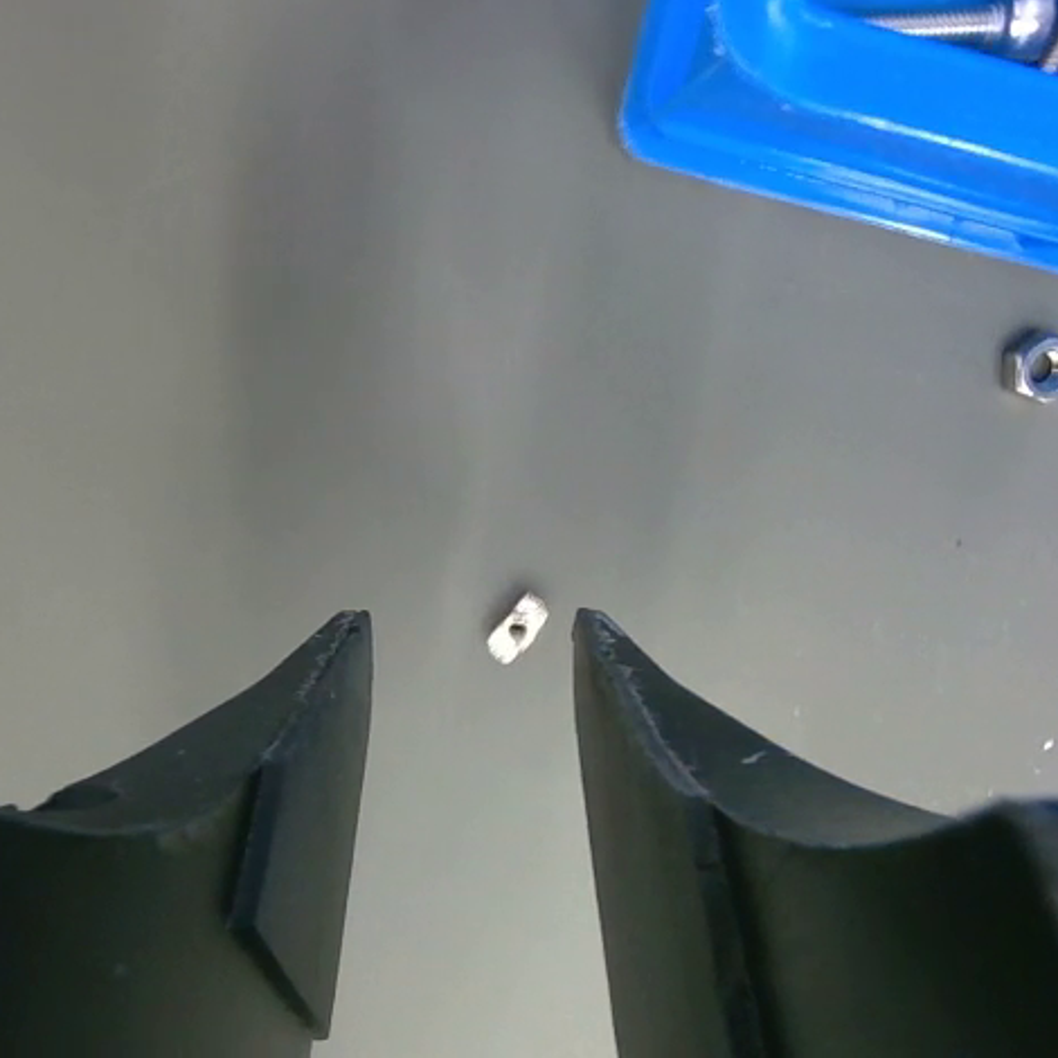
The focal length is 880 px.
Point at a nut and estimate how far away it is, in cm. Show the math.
Position in the image: (1041, 361)
Edge pixels: (1035, 398), (1047, 334)
Size in pixels = √((1047 - 1035)² + (398 - 334)²) = 65 px
Actual size ≈ 1.3 cm
Distance = focal length · actual size / size in pixels = 880 · 1.3 / 65 = 17.6 cm
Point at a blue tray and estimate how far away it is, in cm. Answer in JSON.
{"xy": [764, 91], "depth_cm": 9.6}
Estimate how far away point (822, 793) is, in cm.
7.4
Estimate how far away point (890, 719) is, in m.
0.207
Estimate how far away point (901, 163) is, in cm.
14.9
